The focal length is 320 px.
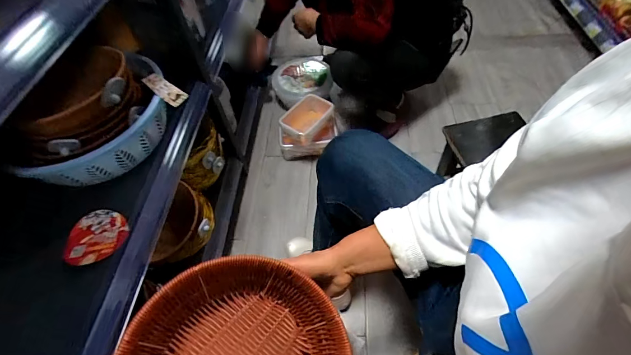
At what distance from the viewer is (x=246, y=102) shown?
123.1 cm

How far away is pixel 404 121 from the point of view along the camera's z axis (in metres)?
1.228

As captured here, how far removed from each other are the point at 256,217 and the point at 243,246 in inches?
3.98

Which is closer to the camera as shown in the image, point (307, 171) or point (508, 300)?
point (508, 300)

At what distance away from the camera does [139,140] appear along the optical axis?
0.558 m

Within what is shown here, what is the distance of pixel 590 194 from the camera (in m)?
0.206

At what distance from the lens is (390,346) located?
783 mm

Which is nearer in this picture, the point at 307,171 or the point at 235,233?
the point at 235,233

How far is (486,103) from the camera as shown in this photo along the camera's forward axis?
1275mm

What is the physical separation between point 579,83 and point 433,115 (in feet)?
3.289

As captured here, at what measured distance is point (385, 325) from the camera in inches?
31.43

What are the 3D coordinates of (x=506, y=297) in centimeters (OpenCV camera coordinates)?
(13.5, 8.5, 22.5)

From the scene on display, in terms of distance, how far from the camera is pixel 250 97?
1.238 meters

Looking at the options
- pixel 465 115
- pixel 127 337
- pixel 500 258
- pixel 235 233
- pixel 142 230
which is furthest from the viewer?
pixel 465 115

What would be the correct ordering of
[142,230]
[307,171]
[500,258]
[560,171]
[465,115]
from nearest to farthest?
[560,171] < [500,258] < [142,230] < [307,171] < [465,115]

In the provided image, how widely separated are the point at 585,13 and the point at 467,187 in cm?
150.1

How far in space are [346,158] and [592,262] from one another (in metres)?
0.371

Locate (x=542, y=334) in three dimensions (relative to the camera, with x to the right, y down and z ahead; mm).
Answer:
(139, 96, 195)

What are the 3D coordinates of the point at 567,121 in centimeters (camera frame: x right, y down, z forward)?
(16.3, -3.7, 20.6)

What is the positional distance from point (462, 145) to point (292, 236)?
55.7 cm

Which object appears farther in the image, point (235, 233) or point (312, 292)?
point (235, 233)

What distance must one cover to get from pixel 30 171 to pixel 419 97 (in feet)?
3.608

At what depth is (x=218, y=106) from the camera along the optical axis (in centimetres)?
87.7
